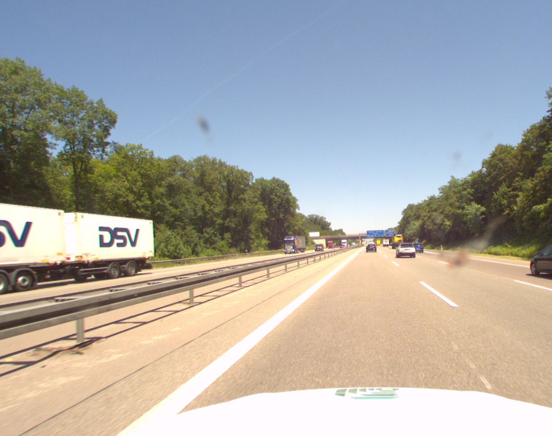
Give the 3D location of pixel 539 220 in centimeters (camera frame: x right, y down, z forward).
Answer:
(2725, 11, 3570)

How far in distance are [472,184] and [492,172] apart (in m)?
12.2

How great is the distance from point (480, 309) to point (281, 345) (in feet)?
15.9

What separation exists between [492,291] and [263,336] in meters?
7.92

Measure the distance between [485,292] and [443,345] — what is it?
264 inches

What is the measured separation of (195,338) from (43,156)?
6179 cm

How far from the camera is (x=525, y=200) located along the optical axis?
3871cm

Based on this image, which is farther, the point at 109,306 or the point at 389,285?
the point at 389,285

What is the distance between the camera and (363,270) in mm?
21476

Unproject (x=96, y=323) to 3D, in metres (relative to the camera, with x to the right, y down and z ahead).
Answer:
(-3.47, 2.13, 8.83)

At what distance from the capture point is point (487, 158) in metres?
63.1

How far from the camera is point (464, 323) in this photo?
21.6 ft

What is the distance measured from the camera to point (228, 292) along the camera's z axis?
13.3 meters

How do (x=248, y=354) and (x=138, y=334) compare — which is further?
(x=138, y=334)

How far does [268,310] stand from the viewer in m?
9.24

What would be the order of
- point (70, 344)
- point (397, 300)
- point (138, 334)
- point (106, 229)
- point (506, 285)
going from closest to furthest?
point (70, 344), point (138, 334), point (397, 300), point (506, 285), point (106, 229)

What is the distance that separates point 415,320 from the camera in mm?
7031

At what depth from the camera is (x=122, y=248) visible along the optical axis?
28536 mm

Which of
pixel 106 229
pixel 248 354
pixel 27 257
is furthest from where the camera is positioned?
pixel 106 229

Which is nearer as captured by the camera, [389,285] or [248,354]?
[248,354]

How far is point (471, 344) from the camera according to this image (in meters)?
5.17

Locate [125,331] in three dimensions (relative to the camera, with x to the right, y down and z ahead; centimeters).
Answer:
(-258, 204, 777)

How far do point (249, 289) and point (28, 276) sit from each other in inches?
515
